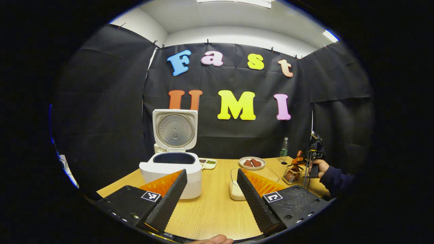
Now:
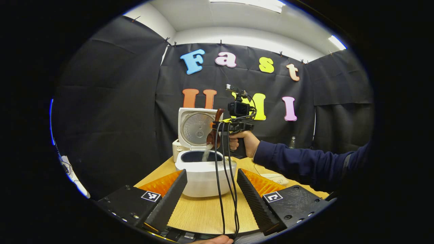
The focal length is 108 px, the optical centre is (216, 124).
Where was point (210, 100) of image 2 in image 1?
[195, 101]
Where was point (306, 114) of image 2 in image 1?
[301, 112]
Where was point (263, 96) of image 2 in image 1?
[253, 94]
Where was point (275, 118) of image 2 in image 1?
[266, 117]
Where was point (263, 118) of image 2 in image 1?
[253, 117]
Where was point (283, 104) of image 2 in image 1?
[275, 102]
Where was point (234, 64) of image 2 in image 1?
[220, 63]
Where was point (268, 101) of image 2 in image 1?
[258, 99]
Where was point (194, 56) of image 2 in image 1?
[180, 57]
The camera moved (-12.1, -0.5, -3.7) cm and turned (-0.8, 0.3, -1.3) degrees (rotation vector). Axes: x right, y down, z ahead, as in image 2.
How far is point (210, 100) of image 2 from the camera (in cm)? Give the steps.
In image 1: (195, 101)
Lens distortion: small
Corrected for the turn = (195, 101) rotated by (0.8, -0.3, 1.3) degrees = (195, 99)
Shift in x = 195 - 210 = -15 px
Pixels from centre = 195 - 216 = -21 px
Depth = (focal length * move right - pixels from centre * move ahead) / shift = (108 * (-12.1) - (-21) * (-3.7)) / (-15) = (-1306.8 - 77.7) / (-15) = -1384.5 / (-15) = 92.3 cm
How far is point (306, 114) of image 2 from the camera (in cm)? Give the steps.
In image 1: (301, 112)
Lens distortion: too large to triangulate
Depth ~ 81.2 cm
